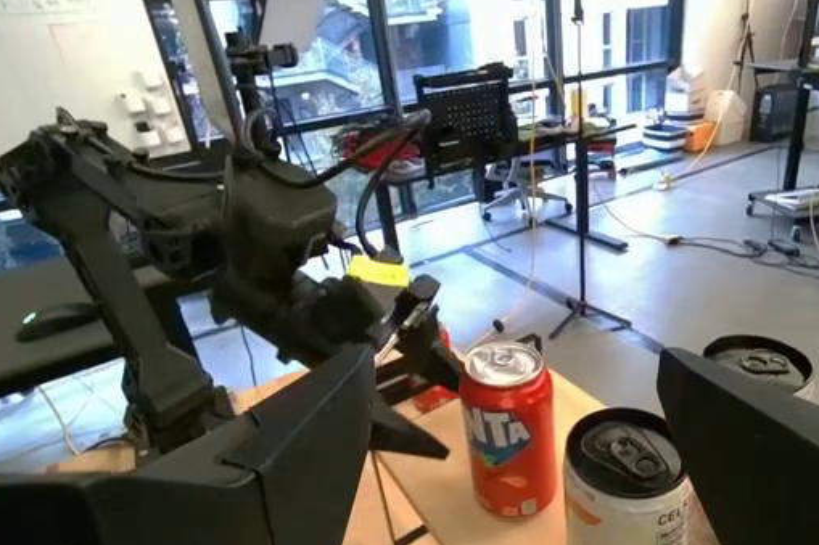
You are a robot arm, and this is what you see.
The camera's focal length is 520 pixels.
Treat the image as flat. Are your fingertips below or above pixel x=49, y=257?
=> below
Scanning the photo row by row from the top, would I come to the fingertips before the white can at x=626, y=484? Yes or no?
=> yes
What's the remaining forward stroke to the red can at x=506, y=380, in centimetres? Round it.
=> 20
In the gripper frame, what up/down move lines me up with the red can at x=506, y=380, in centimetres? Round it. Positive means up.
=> -13
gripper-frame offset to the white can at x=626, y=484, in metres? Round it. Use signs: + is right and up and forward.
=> [+0.05, -0.10, +0.08]
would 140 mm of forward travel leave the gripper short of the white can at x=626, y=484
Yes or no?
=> no
